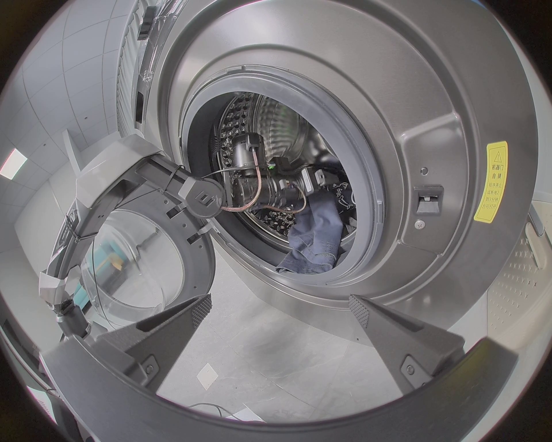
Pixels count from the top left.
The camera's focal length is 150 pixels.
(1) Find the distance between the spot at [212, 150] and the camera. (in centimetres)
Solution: 25.6 centimetres
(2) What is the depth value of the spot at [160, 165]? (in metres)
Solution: 0.183 metres
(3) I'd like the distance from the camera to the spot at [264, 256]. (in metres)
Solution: 0.325 metres
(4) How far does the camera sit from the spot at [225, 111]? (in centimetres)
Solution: 20.4 centimetres
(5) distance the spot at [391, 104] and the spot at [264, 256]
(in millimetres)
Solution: 317 millimetres
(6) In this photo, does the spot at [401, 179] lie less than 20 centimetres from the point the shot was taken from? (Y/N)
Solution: Y
